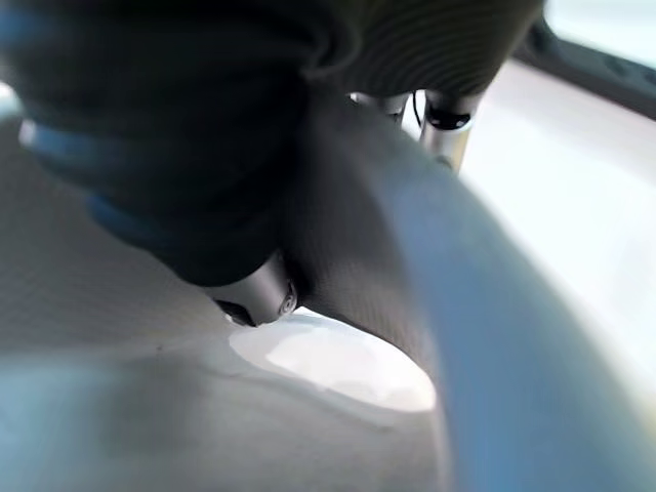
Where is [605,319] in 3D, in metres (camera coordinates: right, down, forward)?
(0.222, 0.046, 0.245)

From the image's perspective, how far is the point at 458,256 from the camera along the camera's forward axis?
0.061 meters

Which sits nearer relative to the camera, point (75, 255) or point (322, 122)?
point (322, 122)

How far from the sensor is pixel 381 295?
0.085 m

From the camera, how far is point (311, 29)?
0.041m

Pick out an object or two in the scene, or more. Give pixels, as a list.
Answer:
- strap (338,256)

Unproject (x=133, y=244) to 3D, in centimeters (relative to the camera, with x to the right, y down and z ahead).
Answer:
(-3.6, -0.3, 6.4)

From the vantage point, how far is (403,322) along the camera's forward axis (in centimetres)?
7.8

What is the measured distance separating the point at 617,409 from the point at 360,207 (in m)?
0.054

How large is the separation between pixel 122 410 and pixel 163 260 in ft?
0.289

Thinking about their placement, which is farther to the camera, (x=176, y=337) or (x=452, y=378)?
(x=176, y=337)

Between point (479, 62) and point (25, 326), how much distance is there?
14.8 cm

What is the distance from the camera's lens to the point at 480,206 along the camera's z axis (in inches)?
2.73

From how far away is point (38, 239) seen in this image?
0.295 ft

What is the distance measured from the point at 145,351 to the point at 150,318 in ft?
0.062

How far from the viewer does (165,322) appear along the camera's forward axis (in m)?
0.111

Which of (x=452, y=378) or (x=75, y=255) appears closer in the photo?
(x=452, y=378)

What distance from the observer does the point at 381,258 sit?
0.249 ft
